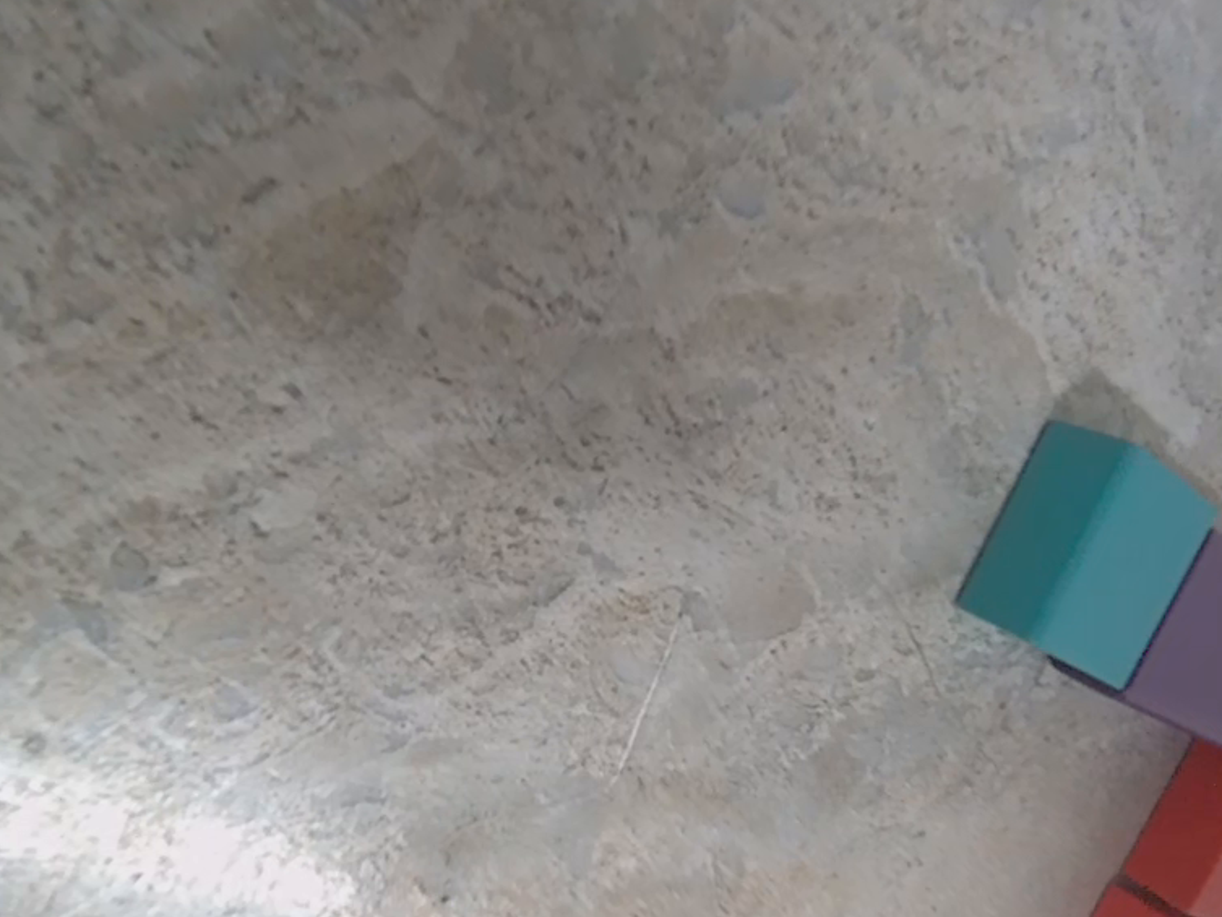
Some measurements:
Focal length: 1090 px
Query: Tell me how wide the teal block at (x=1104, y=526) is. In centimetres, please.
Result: Close to 3.0 centimetres.
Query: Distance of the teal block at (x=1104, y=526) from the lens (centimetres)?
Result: The teal block at (x=1104, y=526) sits about 15.4 centimetres away.
